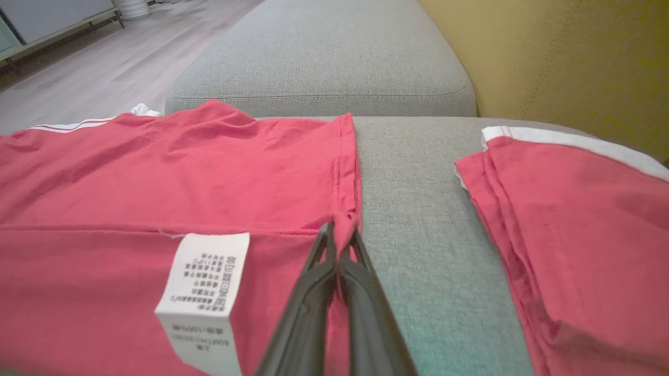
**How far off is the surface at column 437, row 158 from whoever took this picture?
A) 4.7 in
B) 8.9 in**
B)

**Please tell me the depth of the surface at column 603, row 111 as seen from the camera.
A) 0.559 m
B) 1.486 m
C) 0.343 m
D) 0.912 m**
C)

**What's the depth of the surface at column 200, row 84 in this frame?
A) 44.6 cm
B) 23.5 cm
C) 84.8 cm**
A)

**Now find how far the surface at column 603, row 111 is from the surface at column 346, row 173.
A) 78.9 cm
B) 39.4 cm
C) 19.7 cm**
B)

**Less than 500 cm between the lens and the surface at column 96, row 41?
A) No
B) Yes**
B)

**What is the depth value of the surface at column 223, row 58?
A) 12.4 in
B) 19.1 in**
B)

